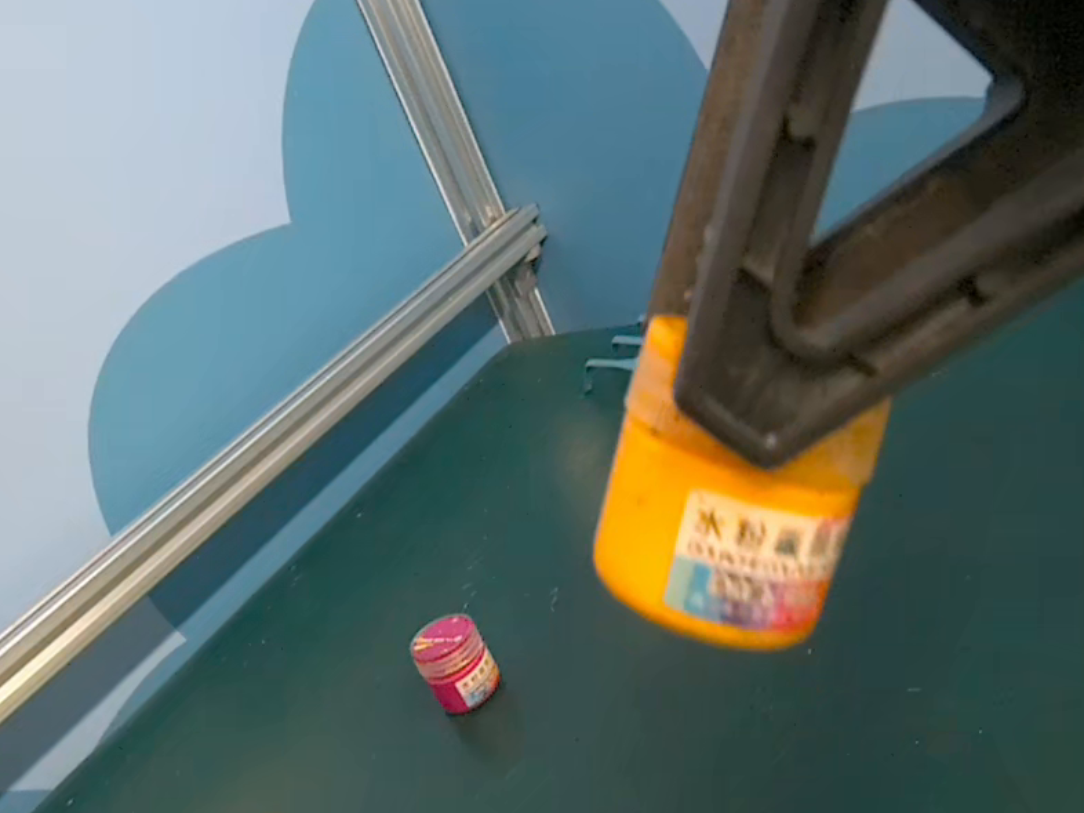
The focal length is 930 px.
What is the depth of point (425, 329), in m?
0.694
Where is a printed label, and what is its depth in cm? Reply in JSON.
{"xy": [755, 558], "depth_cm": 9.6}
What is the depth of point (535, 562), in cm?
51.7
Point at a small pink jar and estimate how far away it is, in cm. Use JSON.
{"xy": [455, 664], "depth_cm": 43.0}
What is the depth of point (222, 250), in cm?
61.7
